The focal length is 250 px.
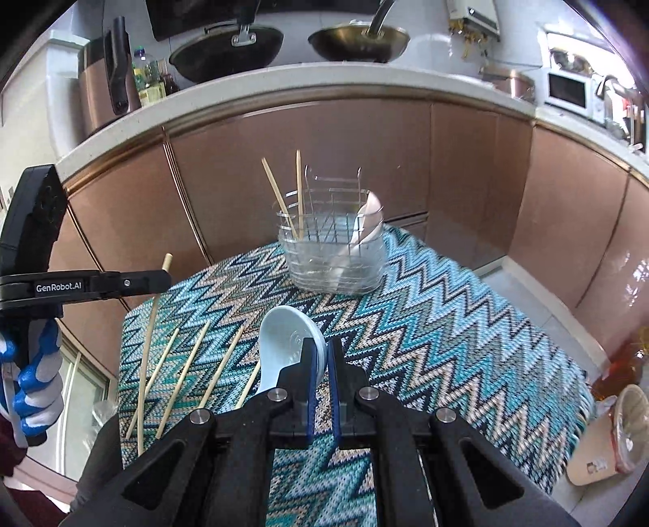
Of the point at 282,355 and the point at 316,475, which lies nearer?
the point at 282,355

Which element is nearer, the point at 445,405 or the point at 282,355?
the point at 282,355

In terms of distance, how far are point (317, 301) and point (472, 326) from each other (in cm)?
22.6

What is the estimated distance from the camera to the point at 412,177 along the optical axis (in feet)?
1.790

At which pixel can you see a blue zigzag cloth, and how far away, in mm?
(446, 345), 279 mm

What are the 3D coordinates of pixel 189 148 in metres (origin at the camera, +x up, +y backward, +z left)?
(0.236, -0.348, 0.231)

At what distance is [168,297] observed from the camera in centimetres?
40.4

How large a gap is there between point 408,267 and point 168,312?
419 mm

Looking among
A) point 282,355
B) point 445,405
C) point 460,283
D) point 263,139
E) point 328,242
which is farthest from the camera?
point 263,139

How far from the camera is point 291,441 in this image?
0.064 metres

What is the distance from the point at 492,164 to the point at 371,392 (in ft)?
2.813

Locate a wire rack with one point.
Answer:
[333,259]

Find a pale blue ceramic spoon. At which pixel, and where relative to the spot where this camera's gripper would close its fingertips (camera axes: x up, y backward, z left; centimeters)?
(283, 336), offset (0.3, -2.3, 2.4)

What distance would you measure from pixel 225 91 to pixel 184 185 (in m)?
0.187

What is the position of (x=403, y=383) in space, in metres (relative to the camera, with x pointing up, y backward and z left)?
(-0.112, -0.250, -0.092)

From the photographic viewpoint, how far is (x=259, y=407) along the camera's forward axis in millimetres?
71

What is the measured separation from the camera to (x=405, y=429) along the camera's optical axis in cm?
6.0

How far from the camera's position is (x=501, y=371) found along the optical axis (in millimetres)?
233

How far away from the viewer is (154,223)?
40.1 cm

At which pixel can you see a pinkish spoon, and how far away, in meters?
(365, 219), 0.277 meters

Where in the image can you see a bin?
(609, 437)

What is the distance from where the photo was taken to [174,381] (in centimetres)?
27.5
